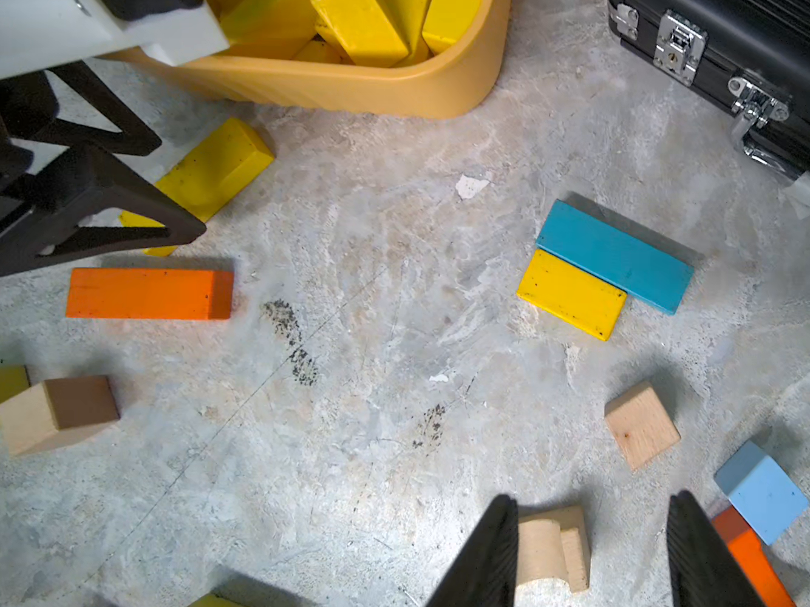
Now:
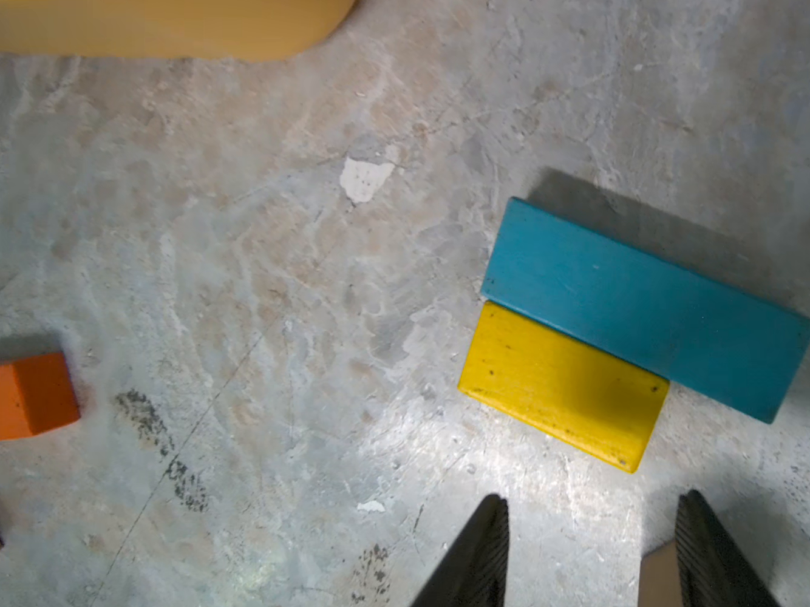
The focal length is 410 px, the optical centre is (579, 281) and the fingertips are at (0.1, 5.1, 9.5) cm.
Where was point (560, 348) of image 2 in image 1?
[573, 273]
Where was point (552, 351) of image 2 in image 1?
[569, 274]
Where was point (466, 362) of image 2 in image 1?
[522, 279]
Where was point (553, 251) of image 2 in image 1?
[576, 225]
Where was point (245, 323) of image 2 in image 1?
[376, 260]
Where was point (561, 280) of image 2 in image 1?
[579, 239]
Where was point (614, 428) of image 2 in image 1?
[598, 315]
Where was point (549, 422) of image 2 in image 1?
[564, 311]
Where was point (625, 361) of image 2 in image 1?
[606, 281]
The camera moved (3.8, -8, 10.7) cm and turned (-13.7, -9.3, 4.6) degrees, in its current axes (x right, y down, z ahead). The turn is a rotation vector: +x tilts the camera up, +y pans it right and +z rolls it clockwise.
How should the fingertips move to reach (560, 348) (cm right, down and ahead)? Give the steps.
In image 1: (573, 273)
Lens distortion: small
With the camera's turn undone = (573, 273) rotated by (13.7, 9.3, -4.6) degrees = (636, 170)
Disparity in y = 170 - 348 = -178 px
Pixels from centre = 170 - 281 = -111 px
Depth = (focal length * move down - pixels from centre * move ahead) / disparity = (410 * (-8) - (-111) * 10.7) / (-178) = (-3280 - (-1187.7)) / (-178) = -2092.3 / (-178) = 11.8 cm
Right of the camera = (x - centre x) * depth / focal length = (560 - 579) * 11.8 / 410 = -0.5 cm
Down from the camera = (y - centre y) * depth / focal length = (348 - 281) * 11.8 / 410 = 1.9 cm
Offset = (right, down, depth) - fingertips = (-0.5, 1.9, 11.8) - (0.1, 5.1, 9.5) = (-0.6, -3.2, 2.3) cm
Would the fingertips close on that exact spot? no
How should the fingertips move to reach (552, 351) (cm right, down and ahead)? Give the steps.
In image 1: (569, 274)
Lens distortion: small
With the camera's turn undone = (569, 274) rotated by (13.7, 9.3, -4.6) degrees = (632, 171)
Disparity in y = 171 - 351 = -180 px
Pixels from centre = 171 - 281 = -110 px
Depth = (focal length * move down - pixels from centre * move ahead) / disparity = (410 * (-8) - (-110) * 10.7) / (-180) = (-3280 - (-1177)) / (-180) = -2103 / (-180) = 11.7 cm
Right of the camera: about -0.7 cm
Down from the camera: about 1.8 cm
Offset = (right, down, depth) - fingertips = (-0.7, 1.8, 11.7) - (0.1, 5.1, 9.5) = (-0.8, -3.3, 2.2) cm
Would the fingertips close on that exact spot? no
